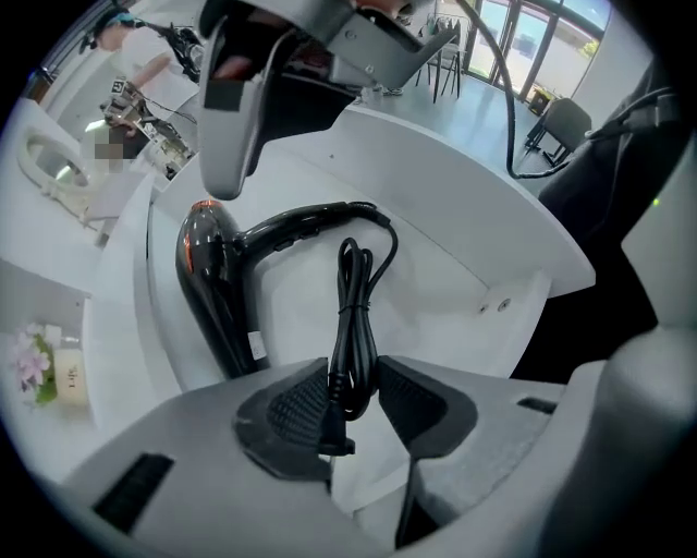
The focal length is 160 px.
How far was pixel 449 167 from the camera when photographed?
0.111 metres

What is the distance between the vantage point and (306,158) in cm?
25.0

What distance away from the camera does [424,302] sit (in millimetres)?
171

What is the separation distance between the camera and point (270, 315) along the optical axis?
0.610 ft

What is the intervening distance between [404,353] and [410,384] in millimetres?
90

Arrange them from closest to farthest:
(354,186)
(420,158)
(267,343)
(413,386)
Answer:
(413,386) < (420,158) < (267,343) < (354,186)

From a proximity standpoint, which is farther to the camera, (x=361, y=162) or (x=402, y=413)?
(x=361, y=162)

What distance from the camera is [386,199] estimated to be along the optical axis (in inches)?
7.83

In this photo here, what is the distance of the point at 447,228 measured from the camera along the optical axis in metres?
0.161

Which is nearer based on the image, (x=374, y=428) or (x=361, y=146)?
(x=374, y=428)

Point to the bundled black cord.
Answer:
(354,317)

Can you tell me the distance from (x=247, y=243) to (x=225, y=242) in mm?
24

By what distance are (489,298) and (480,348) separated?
5.8 cm

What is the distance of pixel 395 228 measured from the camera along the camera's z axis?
0.654 feet

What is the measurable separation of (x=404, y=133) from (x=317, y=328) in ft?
0.694

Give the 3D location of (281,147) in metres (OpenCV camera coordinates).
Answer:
(-0.143, -0.272, 0.275)

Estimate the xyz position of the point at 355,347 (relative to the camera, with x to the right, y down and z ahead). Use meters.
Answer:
(0.004, 0.048, 0.110)

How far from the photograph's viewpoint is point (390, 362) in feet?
0.326
